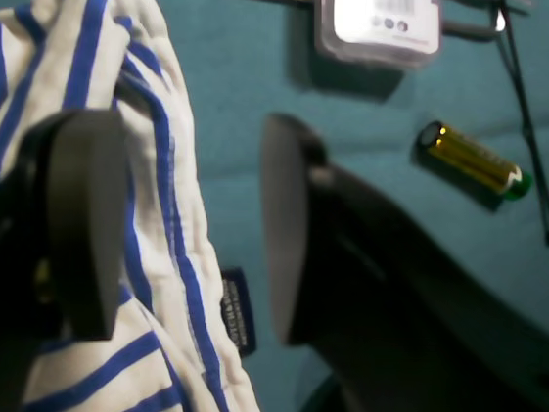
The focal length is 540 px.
<question>What's the distance to pixel <104, 369> from the camera position?</question>
<answer>about 6.4 inches</answer>
<question>Which of pixel <64, 410> and pixel <484, 203> is the camera farther from?</question>
<answer>pixel <484, 203></answer>
<question>How far back from the lens is pixel <481, 104>?</question>
<answer>about 10.0 inches</answer>
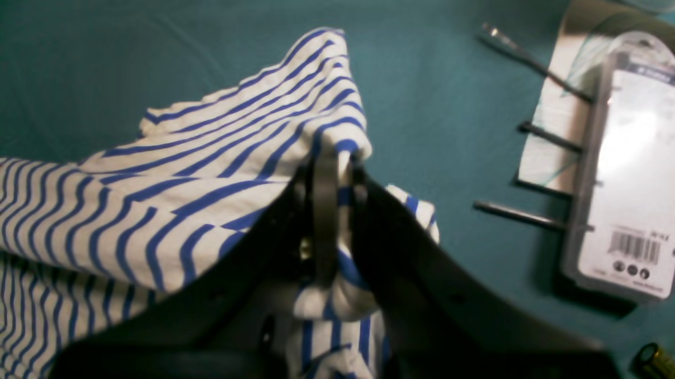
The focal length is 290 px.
<question>What's the distance to pixel <201, 319> from the camera position?</question>
<answer>about 2.0 inches</answer>
<question>Which of pixel <571, 326> and pixel <436, 40> is the camera farther from?</question>
<answer>pixel <436, 40></answer>
<question>How far back from the lens is pixel <590, 50>?</question>
<answer>about 6.5 inches</answer>
